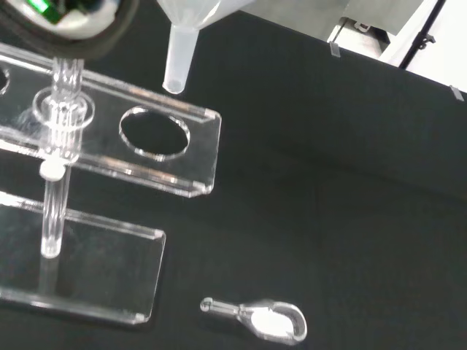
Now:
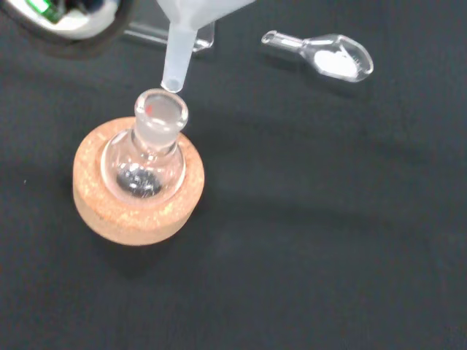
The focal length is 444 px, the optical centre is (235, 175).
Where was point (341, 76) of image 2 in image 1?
[278, 339]
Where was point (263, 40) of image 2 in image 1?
[202, 307]
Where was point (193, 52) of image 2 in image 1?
[130, 324]
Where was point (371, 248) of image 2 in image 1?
out of view
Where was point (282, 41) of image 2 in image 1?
[219, 309]
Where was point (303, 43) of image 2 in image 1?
[239, 309]
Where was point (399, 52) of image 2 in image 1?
[339, 301]
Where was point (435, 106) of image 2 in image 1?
out of view
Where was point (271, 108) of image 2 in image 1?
out of view
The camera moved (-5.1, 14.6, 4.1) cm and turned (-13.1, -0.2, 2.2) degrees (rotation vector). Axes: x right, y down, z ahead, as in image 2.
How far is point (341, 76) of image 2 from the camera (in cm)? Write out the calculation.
In image 1: (278, 339)
Lens distortion: small
Without the rotation = (278, 339) rotated by (13.1, 0.2, -2.2) degrees = (281, 229)
Disparity in y = 229 − 76 = 153 px
Pixels from centre = 229 − 175 = 54 px
Depth = (focal length × move down − pixels from centre × move ahead) ÷ disparity = (444 × 14.6 − 54 × 4.1) ÷ 153 = (6482.4 − 221.4) ÷ 153 = 6261 ÷ 153 = 40.9 cm
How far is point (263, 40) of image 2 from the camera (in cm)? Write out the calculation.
In image 1: (202, 307)
Lens distortion: small
Without the rotation = (202, 307) rotated by (13.1, 0.2, -2.2) degrees = (208, 203)
Disparity in y = 203 − 40 = 163 px
Pixels from centre = 203 − 175 = 28 px
Depth = (focal length × move down − pixels from centre × move ahead) ÷ disparity = (444 × 14.6 − 28 × 4.1) ÷ 163 = (6482.4 − 114.8) ÷ 163 = 6367.6 ÷ 163 = 39.1 cm
